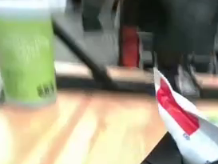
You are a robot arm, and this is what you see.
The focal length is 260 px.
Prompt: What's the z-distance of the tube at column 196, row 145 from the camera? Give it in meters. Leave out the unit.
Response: 0.080

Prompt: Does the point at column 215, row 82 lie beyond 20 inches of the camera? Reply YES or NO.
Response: YES

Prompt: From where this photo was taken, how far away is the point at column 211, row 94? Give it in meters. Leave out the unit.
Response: 0.609

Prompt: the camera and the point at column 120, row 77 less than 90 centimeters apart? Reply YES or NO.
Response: YES

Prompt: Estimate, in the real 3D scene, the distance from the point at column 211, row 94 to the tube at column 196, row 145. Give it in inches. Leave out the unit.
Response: 22.7

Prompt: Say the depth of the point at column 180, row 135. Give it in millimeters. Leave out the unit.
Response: 86

